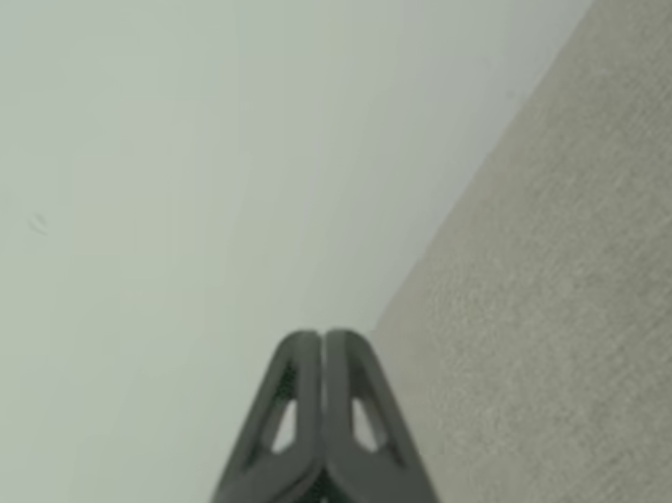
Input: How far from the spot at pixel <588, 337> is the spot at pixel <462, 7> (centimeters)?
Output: 35.5 centimeters
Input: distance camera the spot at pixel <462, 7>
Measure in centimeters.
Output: 55.4 centimeters
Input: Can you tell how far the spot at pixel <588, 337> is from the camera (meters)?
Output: 0.261 meters
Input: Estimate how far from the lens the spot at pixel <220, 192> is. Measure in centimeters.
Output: 63.7 centimeters
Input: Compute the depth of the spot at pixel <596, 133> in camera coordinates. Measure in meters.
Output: 0.316 meters
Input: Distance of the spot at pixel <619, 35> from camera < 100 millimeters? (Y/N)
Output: N
